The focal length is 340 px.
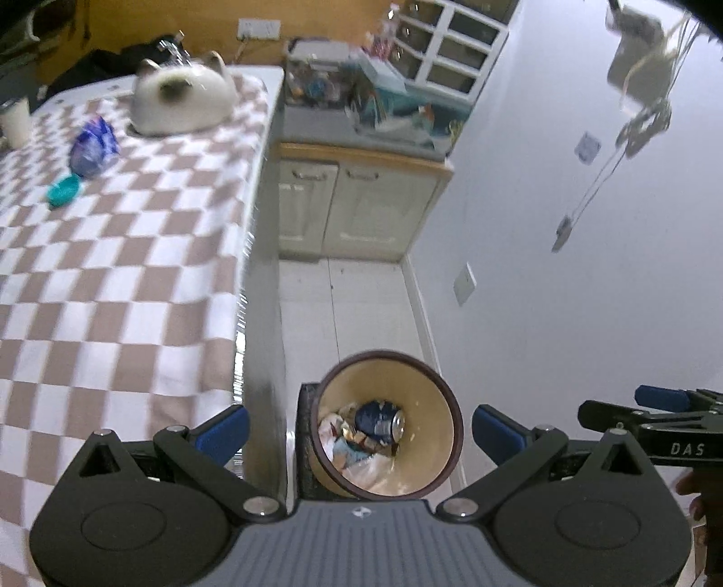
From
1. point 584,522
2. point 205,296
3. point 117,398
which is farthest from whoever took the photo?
point 205,296

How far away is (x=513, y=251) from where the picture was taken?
0.750 metres

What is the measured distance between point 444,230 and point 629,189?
27.52 inches

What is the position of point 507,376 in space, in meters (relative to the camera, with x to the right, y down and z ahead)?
(0.366, 0.117, 0.777)

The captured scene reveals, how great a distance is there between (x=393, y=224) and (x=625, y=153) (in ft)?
2.911

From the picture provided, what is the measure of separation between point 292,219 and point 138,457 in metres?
1.118

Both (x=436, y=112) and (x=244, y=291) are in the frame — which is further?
(x=436, y=112)

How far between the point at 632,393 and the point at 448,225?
0.794 m

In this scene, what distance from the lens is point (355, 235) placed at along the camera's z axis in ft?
4.057

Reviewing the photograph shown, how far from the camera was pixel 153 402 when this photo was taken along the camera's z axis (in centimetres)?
20.3

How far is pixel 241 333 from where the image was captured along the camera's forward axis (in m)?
0.251

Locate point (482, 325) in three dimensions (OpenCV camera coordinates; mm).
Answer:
(336, -11, 888)

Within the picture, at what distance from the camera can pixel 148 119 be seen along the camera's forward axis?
0.351 meters

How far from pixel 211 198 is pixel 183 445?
0.319 metres

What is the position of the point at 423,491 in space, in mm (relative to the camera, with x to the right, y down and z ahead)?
(94, 241, 457)

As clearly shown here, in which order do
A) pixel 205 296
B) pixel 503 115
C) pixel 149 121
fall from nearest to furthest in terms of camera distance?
pixel 205 296
pixel 149 121
pixel 503 115

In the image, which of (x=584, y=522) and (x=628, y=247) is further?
(x=628, y=247)

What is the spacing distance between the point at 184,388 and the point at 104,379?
7.1cm

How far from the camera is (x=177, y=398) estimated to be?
210mm

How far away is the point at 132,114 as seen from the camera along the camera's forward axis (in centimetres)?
35.0

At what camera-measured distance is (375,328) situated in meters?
1.225

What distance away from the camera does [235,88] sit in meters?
0.401

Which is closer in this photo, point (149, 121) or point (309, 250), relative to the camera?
point (149, 121)
